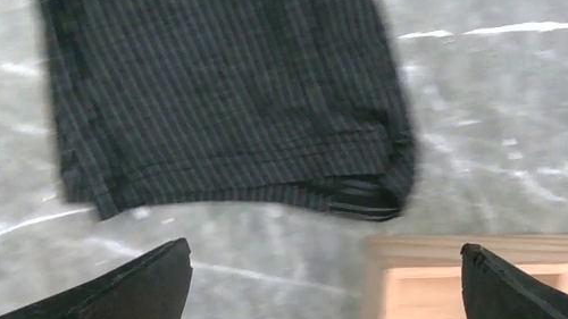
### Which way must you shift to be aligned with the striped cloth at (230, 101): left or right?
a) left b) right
a

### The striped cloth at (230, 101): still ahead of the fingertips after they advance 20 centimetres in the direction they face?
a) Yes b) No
b

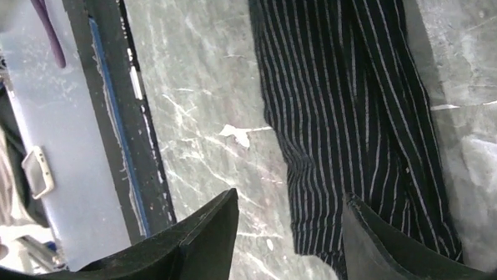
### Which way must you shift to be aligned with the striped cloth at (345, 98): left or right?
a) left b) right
b

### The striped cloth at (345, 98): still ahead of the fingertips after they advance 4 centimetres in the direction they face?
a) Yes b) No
a

